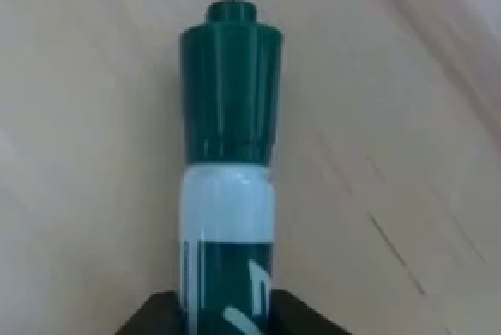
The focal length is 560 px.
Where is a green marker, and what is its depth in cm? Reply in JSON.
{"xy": [232, 45], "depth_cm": 9.0}
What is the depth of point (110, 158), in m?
0.100
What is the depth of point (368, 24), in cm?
10.1
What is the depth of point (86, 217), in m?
0.100
